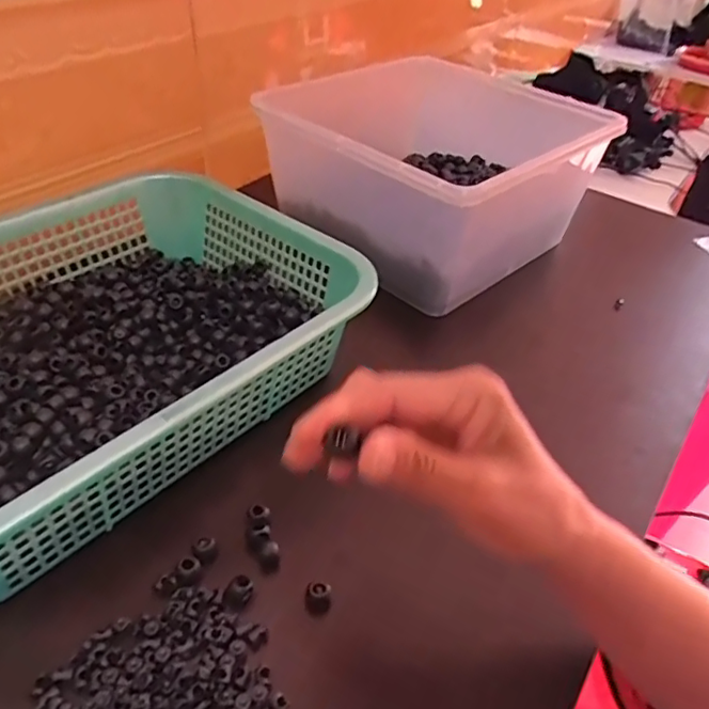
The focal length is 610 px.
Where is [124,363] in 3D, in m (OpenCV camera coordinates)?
(-0.187, 0.007, 0.491)

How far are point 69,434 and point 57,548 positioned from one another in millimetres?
81

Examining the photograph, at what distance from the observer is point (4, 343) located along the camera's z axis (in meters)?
0.49

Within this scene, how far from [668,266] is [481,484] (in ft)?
1.93

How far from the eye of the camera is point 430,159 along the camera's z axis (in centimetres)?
75.2

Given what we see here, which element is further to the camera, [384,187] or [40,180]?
[40,180]

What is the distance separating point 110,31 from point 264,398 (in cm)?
41.4

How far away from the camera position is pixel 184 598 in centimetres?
36.8

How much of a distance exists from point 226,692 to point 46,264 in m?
0.40

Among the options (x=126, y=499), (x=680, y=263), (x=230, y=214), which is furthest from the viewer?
(x=680, y=263)

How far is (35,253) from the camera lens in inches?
21.05

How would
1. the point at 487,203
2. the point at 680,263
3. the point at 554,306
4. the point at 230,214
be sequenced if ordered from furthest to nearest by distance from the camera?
the point at 680,263, the point at 554,306, the point at 230,214, the point at 487,203

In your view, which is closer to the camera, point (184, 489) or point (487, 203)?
point (184, 489)

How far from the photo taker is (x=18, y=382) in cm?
44.1

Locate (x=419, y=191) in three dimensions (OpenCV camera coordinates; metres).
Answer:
(0.055, -0.138, 0.514)

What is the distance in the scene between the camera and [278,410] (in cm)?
49.0

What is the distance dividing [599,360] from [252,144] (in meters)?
0.52

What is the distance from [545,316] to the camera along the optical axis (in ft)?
2.07

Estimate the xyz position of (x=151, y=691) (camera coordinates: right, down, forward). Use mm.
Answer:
(-108, 179, 322)

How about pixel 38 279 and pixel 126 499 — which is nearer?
pixel 126 499

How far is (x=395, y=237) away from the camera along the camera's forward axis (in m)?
0.58

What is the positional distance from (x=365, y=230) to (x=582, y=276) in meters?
0.24

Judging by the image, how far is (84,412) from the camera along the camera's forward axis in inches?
16.64
